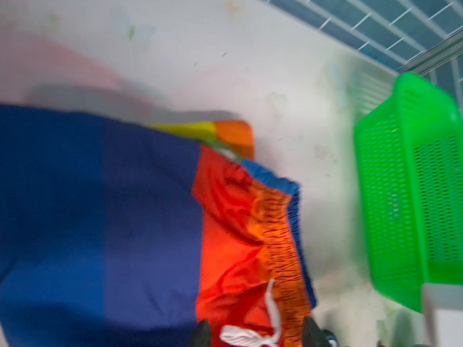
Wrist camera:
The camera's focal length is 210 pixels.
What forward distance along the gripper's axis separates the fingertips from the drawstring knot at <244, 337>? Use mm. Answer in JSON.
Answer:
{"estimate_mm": 63}
